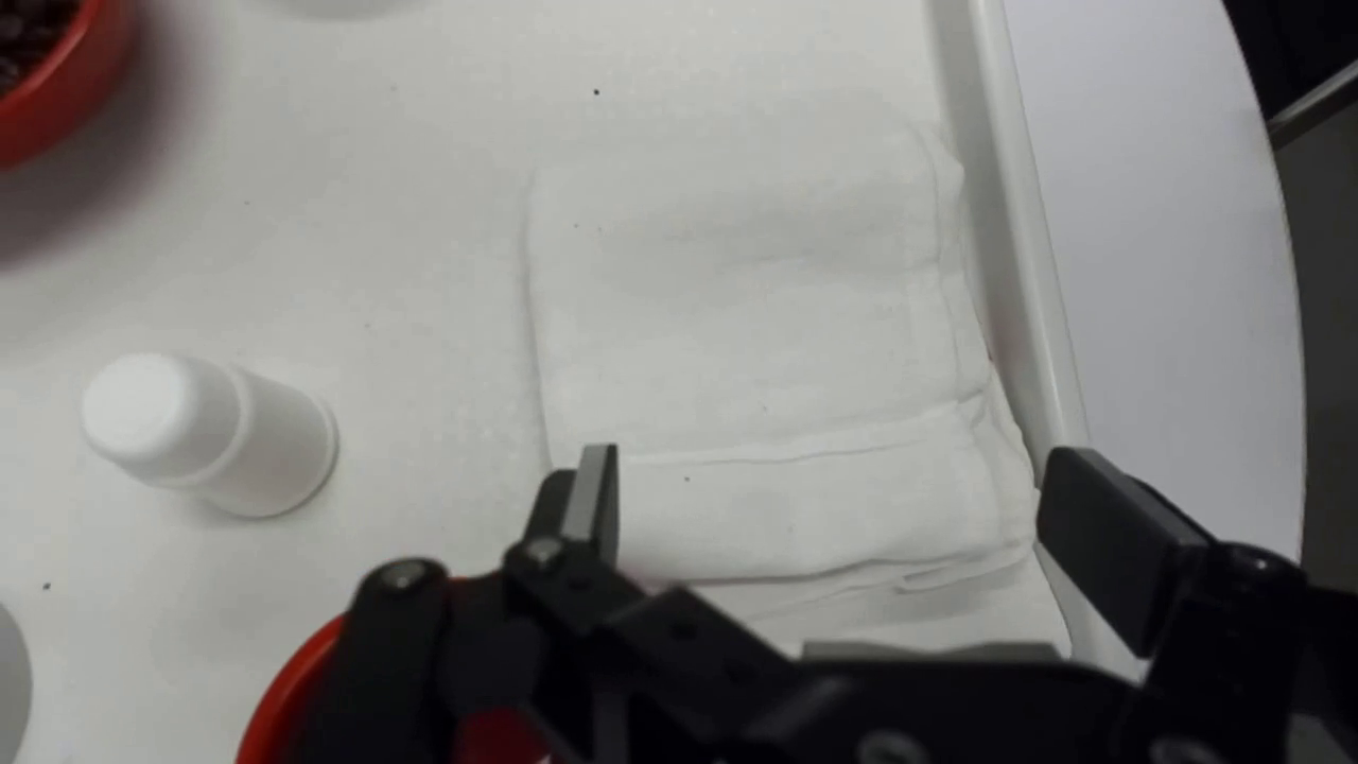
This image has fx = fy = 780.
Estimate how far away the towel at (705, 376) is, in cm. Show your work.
Actual size ≈ 15.4 cm
Endpoints: (542, 398), (981, 340)
Apparent size = √((981 - 542)² + (398 - 340)²) = 443 px
Depth = focal length · actual size / apparent size = 780 · 15.4 / 443 = 27.1 cm
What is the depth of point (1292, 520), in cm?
28.5
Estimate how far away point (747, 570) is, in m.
0.247
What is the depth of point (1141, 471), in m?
0.285
